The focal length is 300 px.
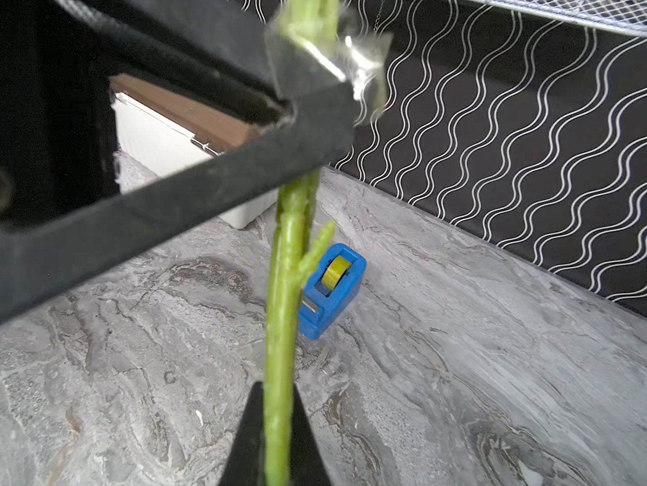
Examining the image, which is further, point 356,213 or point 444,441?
point 356,213

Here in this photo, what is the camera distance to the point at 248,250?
17.53 inches

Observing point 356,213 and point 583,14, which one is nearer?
point 583,14

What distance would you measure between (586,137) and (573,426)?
0.36 m

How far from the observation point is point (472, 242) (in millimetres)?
577

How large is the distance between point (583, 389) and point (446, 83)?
16.73 inches

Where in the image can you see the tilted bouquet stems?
[283,290]

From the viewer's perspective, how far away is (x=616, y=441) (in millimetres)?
394

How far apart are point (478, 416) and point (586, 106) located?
0.41 metres

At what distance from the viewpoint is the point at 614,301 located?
1.819 ft

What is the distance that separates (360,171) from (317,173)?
1.916 ft

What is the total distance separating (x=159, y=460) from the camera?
0.866 ft

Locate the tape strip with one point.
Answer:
(367, 65)

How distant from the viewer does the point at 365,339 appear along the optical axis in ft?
1.30

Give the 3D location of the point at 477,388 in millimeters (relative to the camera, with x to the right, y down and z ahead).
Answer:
(174, 156, 392)

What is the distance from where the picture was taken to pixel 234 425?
0.30 metres

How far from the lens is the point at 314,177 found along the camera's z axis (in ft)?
0.24

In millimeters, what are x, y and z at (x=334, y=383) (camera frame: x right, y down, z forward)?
(9, 146, 352)

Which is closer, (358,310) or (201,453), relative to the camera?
(201,453)
